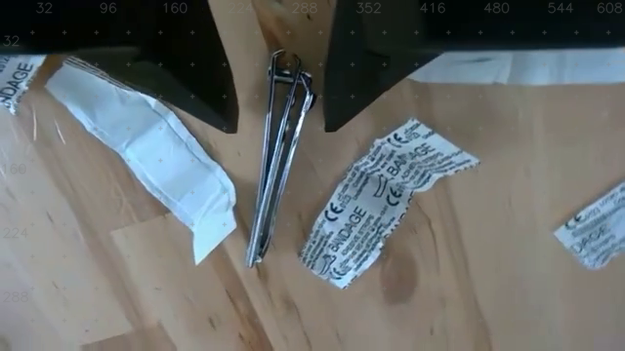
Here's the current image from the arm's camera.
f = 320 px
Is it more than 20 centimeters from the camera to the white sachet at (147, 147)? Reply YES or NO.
NO
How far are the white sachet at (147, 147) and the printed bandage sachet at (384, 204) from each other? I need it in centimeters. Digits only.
9.0
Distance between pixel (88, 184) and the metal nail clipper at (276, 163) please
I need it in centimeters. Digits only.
7.5
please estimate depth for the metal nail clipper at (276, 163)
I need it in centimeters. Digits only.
11.9
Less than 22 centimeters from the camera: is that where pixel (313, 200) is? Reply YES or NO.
YES
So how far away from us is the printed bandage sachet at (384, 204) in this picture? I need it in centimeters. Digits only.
11.9
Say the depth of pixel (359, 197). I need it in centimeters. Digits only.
11.8
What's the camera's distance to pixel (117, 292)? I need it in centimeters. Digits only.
13.9
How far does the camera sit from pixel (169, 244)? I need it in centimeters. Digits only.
13.1
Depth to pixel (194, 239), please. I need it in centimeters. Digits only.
12.5
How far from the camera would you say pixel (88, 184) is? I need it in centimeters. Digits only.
12.3
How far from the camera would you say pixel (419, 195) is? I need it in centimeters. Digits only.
12.4
